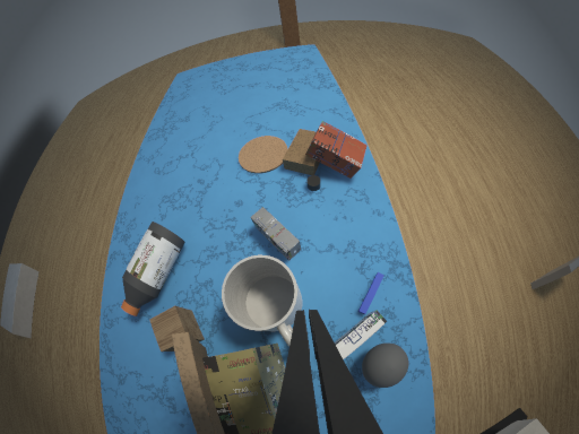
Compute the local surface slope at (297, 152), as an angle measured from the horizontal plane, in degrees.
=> 0
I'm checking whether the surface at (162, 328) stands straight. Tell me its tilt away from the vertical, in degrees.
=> 90
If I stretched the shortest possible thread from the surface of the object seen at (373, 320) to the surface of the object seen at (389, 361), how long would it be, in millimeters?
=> 16
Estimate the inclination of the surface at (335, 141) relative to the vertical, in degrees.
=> 68
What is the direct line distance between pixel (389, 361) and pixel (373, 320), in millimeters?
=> 53
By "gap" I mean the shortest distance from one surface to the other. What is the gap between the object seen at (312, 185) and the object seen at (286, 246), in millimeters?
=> 84
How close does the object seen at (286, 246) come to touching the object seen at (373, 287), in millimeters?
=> 114
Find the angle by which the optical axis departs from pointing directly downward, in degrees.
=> 29
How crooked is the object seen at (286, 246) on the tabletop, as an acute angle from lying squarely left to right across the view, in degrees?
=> 47
